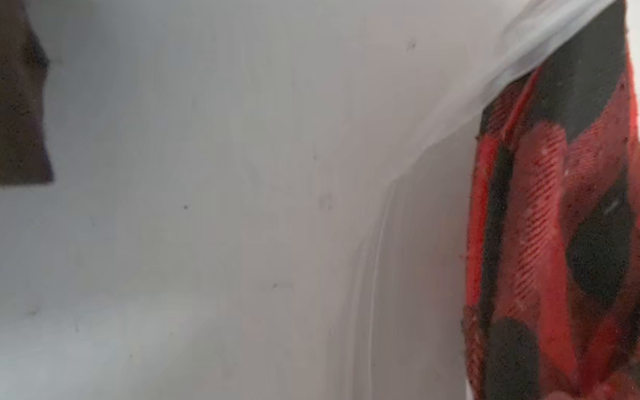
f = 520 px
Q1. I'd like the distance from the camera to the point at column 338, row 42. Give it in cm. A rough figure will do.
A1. 16 centimetres

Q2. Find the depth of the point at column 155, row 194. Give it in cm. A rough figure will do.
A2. 15 centimetres

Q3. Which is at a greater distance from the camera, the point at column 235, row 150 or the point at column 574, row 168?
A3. the point at column 235, row 150

